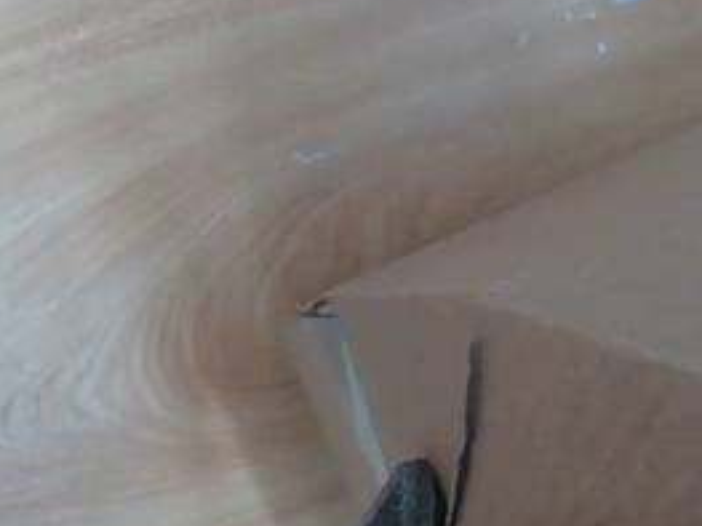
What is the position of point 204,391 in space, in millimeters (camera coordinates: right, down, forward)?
(-29, 27, 239)

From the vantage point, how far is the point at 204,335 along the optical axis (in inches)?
9.40

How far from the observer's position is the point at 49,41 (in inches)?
9.14

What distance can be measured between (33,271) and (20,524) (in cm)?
5.1

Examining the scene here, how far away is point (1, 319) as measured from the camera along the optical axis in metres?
0.23

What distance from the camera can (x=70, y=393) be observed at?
0.771 feet

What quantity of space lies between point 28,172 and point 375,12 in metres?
0.08

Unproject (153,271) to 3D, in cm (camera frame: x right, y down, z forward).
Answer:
(-3.9, 0.2, 23.7)

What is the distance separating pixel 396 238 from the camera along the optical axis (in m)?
0.24

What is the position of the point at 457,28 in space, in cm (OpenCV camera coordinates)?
(2.3, -4.9, 24.5)

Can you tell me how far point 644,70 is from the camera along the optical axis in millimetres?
252

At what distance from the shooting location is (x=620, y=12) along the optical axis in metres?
0.25

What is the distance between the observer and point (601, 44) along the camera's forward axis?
0.25 meters

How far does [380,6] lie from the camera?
24.2cm
